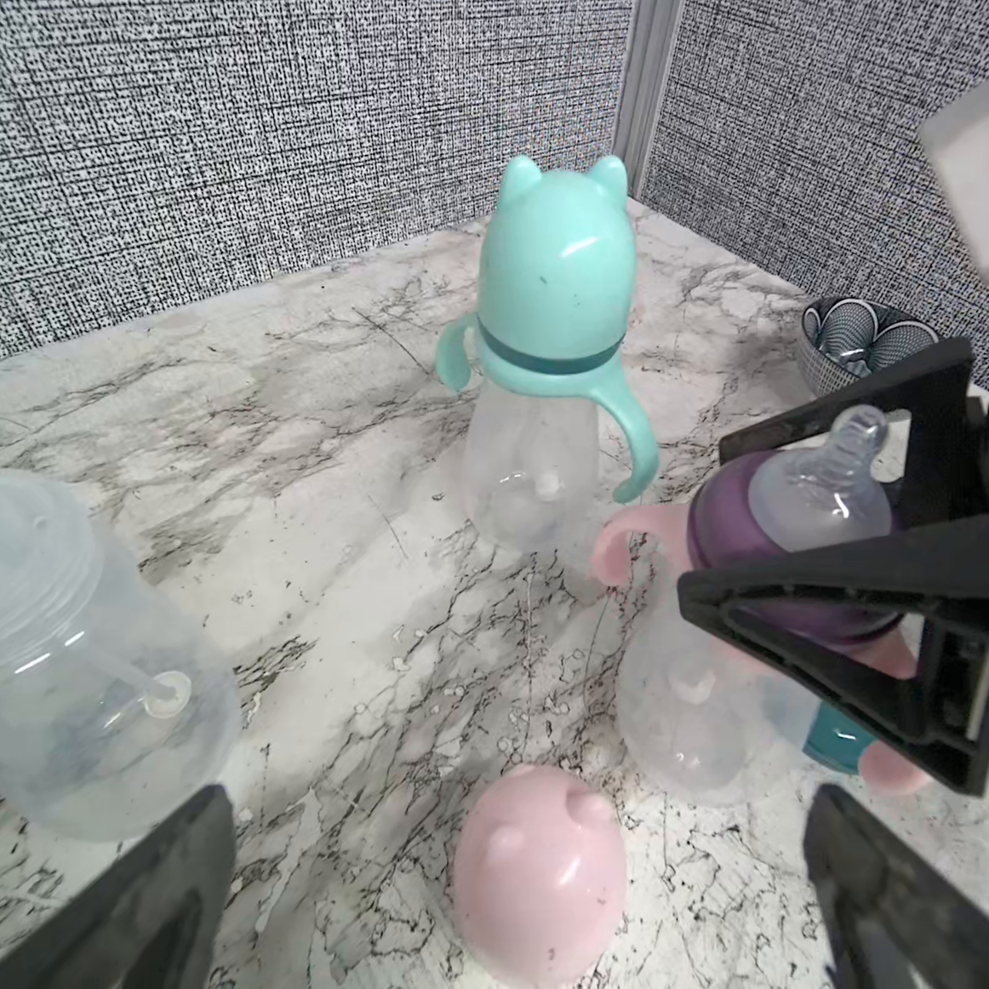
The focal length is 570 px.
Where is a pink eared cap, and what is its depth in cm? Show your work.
Location: (534, 860)
Edges: (453, 877), (627, 877)
Size in pixels = 627 − 453 = 174 px
Physical size ≈ 6.0 cm
Distance from the camera = focal length × physical size ÷ size in pixels = 570 × 6.0 ÷ 174 = 19.7 cm
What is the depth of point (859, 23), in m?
0.514
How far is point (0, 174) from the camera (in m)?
0.375
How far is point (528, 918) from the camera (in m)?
0.184
